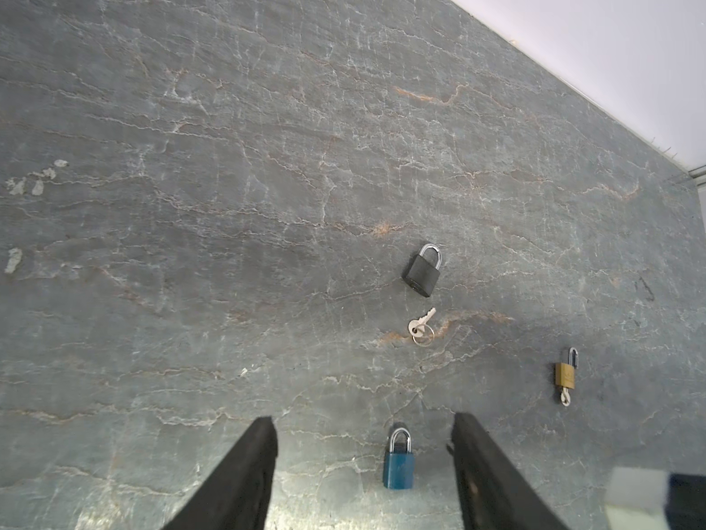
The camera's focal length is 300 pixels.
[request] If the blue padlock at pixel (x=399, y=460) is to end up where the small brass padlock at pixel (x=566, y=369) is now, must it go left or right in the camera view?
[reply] Right
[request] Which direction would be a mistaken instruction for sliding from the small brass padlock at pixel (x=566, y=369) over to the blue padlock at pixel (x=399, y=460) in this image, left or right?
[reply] Right
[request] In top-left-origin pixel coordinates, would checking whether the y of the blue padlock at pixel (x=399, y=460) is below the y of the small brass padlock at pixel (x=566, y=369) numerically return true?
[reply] No
